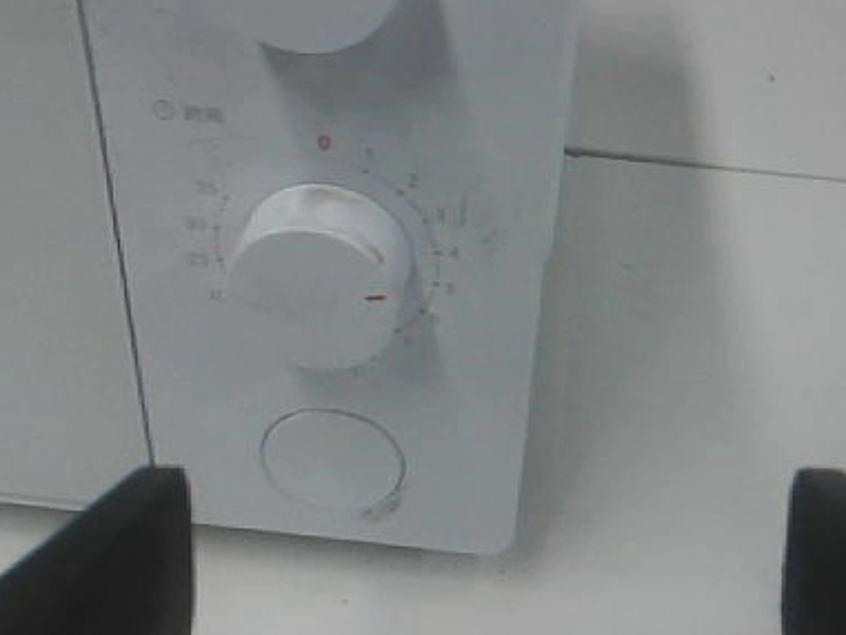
Width of the round button @ [331, 460] please.
=> approx. 3.6 cm
Let me know the depth of the round button @ [331, 460].
=> approx. 27.8 cm
